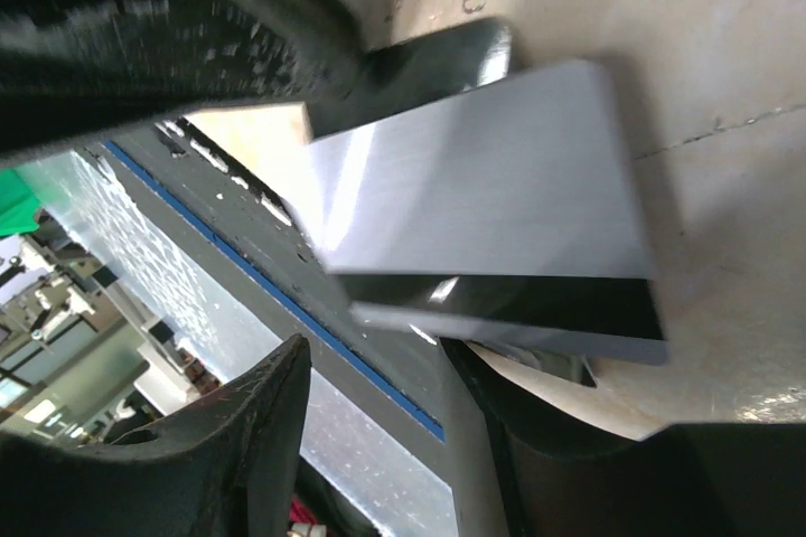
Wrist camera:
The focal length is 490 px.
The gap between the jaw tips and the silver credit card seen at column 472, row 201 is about 7.1 cm.
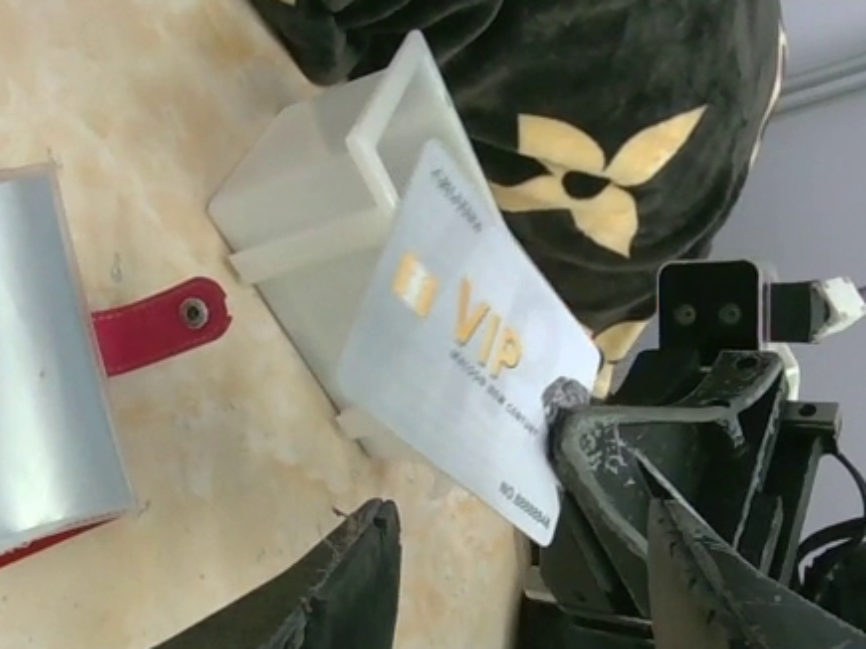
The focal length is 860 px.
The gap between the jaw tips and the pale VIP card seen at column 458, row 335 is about 4.0 cm.
